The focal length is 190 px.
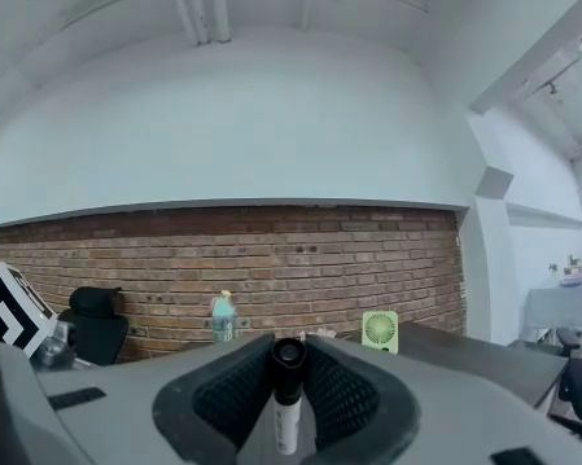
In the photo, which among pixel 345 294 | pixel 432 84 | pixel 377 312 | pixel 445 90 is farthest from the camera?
pixel 432 84

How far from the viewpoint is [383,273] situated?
3.312 ft

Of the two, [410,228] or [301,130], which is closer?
[301,130]

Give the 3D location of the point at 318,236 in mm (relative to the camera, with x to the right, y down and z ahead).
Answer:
(143, 20, 1019)

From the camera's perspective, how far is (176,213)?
0.971 m

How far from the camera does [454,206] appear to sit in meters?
1.031

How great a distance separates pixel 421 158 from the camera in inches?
41.68

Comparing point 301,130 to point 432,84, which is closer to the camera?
point 301,130

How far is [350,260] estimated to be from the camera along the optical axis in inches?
39.63

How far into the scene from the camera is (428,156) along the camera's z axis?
1074 mm

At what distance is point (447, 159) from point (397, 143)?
430 millimetres

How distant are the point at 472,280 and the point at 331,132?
1.299 meters

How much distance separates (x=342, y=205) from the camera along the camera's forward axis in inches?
42.16

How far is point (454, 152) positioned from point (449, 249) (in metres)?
0.687

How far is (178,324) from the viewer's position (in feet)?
2.778

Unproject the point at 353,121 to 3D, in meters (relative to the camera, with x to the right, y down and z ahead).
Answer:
(0.365, -0.665, 1.053)

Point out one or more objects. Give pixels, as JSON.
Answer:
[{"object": "white marker", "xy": [283, 416]}]

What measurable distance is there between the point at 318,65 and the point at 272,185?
1030 millimetres
